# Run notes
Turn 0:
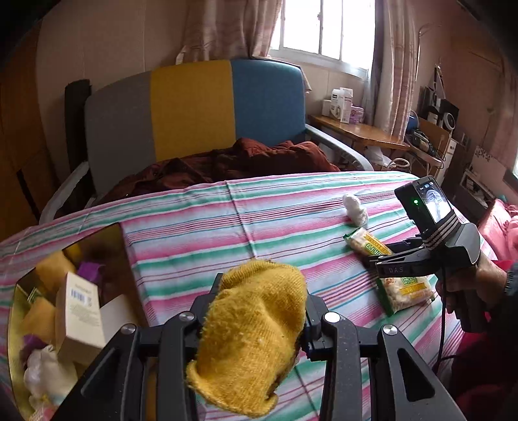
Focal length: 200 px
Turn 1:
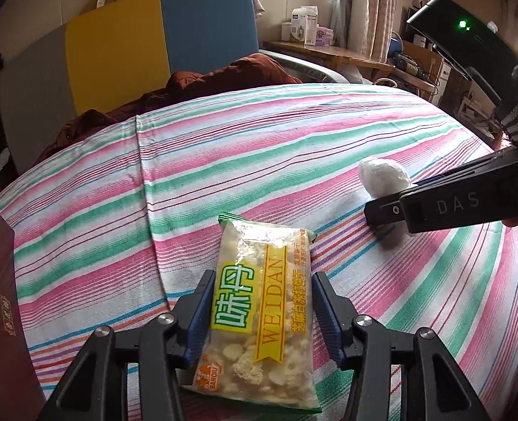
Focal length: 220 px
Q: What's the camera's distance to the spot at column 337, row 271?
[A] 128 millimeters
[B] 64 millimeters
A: A
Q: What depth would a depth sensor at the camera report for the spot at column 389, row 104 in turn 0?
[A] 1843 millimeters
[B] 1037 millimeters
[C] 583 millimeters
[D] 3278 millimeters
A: B
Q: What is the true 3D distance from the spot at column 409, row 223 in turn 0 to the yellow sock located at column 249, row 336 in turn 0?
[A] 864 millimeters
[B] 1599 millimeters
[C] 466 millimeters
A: C
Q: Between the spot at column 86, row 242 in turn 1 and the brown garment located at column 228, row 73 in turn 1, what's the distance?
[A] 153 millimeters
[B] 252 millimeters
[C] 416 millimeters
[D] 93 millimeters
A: C
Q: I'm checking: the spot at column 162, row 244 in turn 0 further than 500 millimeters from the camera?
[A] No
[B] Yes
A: A
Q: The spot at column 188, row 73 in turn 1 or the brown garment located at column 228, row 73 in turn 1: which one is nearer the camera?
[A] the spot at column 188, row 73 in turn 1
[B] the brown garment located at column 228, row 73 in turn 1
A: B
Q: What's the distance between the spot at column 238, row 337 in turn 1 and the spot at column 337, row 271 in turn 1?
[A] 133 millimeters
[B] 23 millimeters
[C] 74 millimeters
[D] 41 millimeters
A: C
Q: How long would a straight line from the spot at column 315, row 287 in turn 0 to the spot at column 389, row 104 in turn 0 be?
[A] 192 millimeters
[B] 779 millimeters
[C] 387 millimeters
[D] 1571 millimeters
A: D
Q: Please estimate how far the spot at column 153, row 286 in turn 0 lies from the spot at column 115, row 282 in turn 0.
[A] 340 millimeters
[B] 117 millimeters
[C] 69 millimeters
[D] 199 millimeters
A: C
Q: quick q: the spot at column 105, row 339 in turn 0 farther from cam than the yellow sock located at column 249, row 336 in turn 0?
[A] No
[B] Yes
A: B
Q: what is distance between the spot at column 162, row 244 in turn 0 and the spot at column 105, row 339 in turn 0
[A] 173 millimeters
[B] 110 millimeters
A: A
